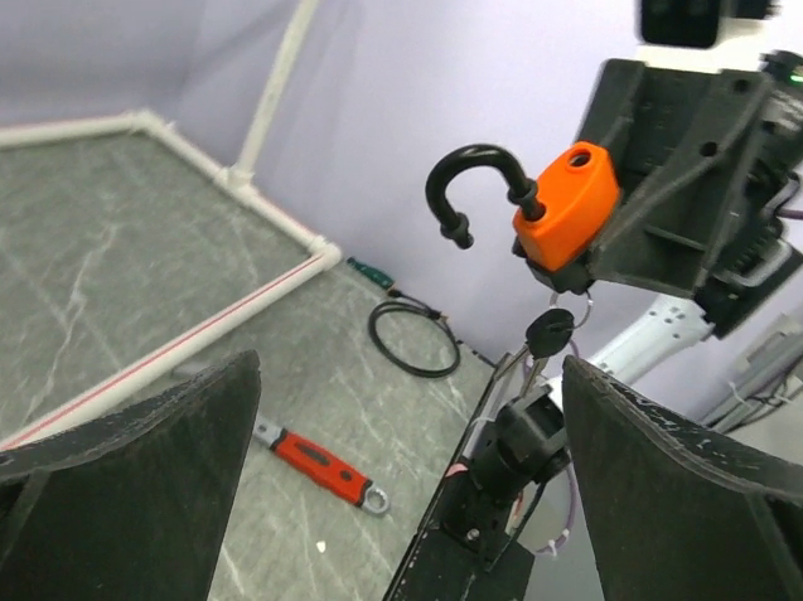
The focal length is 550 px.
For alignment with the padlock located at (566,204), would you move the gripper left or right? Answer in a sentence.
Compared with the jaws, the padlock located at (566,204) is off to the right.
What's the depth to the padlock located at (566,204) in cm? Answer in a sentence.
Judging by eye, the padlock located at (566,204) is 18.9 centimetres from the camera.
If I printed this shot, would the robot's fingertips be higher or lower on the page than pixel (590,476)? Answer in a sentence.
In the shot, the robot's fingertips appear higher than pixel (590,476).
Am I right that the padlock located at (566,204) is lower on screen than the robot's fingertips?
No.
